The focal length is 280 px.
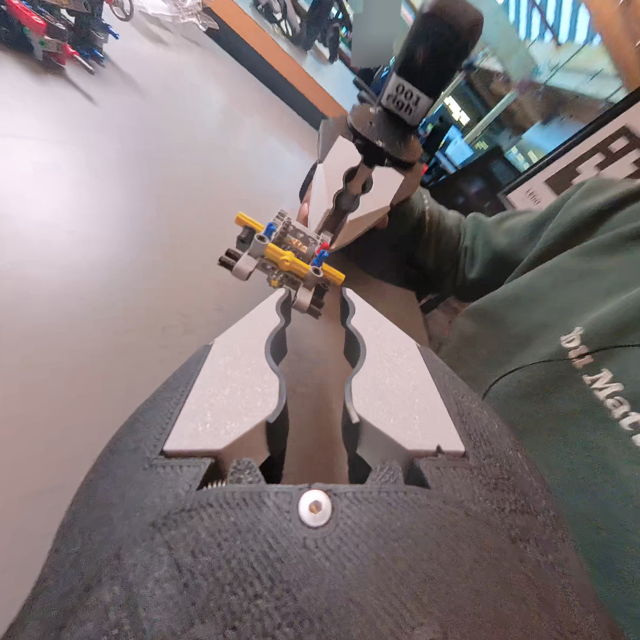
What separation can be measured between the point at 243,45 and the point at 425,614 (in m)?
0.738

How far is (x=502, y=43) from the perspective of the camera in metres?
4.514

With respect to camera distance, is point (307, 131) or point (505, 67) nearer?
point (307, 131)

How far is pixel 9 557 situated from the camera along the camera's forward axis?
8.6cm

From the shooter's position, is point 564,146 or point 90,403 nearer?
point 90,403

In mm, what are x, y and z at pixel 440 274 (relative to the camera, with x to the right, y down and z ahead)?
(175, -67, 412)

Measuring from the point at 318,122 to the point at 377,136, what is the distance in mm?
439

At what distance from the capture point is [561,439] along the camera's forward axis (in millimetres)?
197

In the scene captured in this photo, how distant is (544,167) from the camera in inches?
25.85

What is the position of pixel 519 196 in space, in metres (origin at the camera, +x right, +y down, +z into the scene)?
(0.486, -0.305, 0.690)

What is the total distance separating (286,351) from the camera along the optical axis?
121 mm

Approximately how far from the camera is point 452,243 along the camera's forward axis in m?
0.390

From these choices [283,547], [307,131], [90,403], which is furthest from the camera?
[307,131]

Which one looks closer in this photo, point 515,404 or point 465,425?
point 465,425

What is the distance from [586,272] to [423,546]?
32.6 cm

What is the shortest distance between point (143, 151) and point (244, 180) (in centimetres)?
9.6

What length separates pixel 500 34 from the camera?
174.46 inches

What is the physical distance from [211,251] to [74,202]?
0.265ft

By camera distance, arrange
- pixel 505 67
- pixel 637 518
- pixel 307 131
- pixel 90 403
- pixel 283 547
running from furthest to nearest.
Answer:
pixel 505 67 → pixel 307 131 → pixel 637 518 → pixel 90 403 → pixel 283 547

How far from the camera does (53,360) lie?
0.117 metres

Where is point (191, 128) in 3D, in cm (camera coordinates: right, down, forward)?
(-13.5, -19.9, 28.6)

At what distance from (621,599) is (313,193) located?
290 mm

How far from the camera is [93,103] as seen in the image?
0.216 m
